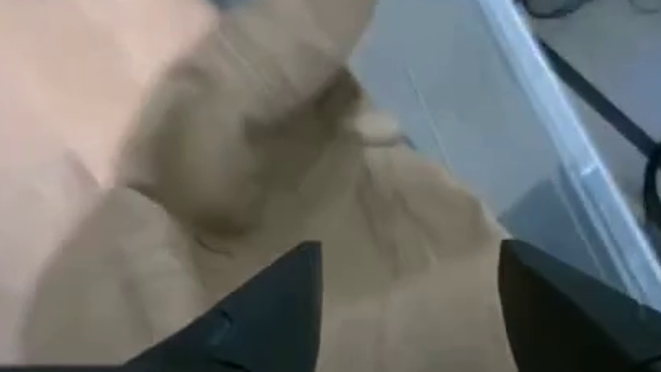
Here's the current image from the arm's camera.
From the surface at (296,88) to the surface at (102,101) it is fifteen centimetres.
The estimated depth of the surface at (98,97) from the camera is twenty-eight centimetres.
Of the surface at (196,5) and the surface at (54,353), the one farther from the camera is the surface at (196,5).
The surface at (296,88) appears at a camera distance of seventeen centimetres.
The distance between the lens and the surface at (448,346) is fourteen centimetres.
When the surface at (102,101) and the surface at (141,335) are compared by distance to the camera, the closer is the surface at (141,335).
